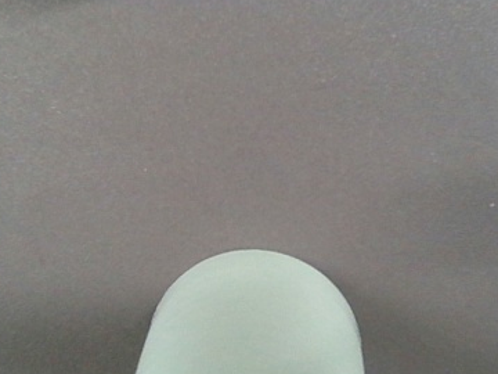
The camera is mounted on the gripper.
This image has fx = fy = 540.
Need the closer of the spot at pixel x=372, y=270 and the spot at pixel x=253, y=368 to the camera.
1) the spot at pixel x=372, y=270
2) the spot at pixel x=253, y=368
2)
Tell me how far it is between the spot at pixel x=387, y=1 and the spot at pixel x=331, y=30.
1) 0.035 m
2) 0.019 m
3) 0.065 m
2)
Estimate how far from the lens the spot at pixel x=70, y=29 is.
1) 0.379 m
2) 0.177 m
2)
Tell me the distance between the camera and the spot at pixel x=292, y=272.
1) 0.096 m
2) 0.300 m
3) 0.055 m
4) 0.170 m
4)
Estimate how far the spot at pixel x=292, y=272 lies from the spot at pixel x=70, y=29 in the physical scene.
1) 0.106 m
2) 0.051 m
1)
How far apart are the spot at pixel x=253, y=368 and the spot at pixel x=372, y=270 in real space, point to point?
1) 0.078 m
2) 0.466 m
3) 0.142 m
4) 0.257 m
1)
